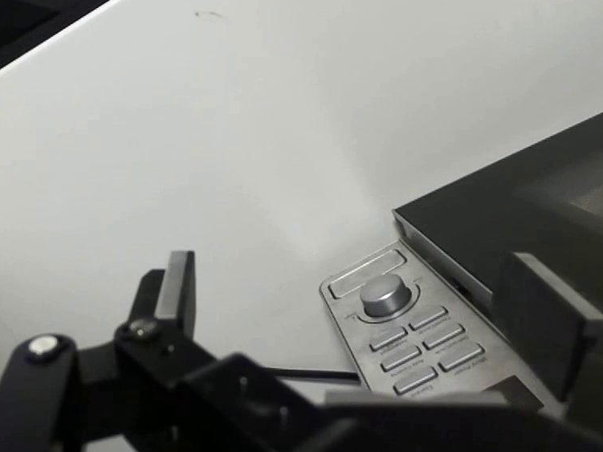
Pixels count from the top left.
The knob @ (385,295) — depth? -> Approx. 14.6 in
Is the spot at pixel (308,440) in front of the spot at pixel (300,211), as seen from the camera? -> Yep
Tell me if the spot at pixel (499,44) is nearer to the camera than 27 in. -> Yep
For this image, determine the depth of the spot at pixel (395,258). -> Approx. 16.9 in
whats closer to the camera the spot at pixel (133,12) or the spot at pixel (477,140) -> The spot at pixel (133,12)
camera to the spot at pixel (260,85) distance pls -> Approx. 16.2 in
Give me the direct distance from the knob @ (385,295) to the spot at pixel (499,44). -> Approx. 8.5 in
